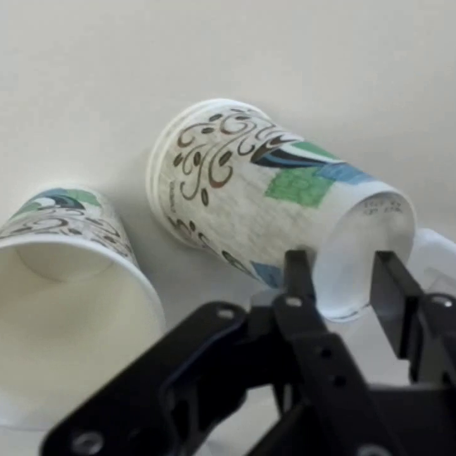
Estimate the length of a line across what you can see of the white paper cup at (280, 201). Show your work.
Actual size ≈ 6.8 cm
Endpoints: (241, 269), (314, 144)
Apparent size = sqrt((314 - 241)^2 + (269 - 144)^2) = 145 px
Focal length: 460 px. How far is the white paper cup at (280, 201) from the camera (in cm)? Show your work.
Depth = focal length * actual size / apparent size = 460 * 6.8 / 145 = 21.6 cm
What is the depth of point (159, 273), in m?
0.318
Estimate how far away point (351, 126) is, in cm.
31.9
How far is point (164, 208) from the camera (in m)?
0.280
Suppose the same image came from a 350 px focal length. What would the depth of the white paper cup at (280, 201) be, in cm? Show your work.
Depth = focal length * actual size / apparent size = 350 * 6.8 / 145 = 16.4 cm
